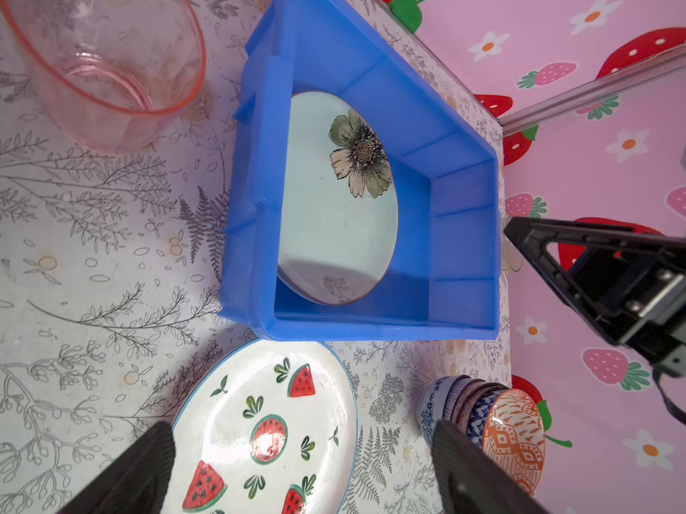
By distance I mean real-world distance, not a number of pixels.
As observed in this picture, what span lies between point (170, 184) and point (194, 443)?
0.635ft

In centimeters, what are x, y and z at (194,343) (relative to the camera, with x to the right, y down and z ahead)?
(-12.3, 6.7, 22.6)

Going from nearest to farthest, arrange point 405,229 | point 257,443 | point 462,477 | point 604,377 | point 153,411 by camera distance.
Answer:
point 462,477
point 153,411
point 257,443
point 405,229
point 604,377

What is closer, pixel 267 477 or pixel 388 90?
pixel 267 477

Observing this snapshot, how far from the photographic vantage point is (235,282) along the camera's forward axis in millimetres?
215

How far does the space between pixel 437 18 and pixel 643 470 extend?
857mm

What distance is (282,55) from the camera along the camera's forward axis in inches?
7.52

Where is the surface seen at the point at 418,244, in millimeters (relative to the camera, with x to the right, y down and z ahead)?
(110, -16, 464)

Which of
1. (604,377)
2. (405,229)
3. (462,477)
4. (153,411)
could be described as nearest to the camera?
(462,477)

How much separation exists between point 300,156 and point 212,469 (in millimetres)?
266

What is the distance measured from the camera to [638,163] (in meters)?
0.673

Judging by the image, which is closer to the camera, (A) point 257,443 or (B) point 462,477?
(B) point 462,477

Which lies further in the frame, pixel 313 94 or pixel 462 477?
pixel 313 94

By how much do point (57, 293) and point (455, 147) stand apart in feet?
1.466

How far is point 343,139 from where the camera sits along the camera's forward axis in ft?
1.074

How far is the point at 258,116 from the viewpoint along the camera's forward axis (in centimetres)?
18.1

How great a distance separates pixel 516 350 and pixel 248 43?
827 mm

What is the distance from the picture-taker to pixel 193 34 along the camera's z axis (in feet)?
0.522

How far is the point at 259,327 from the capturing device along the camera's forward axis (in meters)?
0.166

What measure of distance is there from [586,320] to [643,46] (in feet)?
2.319

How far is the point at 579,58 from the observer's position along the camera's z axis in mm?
650

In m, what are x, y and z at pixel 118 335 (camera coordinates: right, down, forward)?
(-0.161, 0.052, 0.189)

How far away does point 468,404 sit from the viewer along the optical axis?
374mm
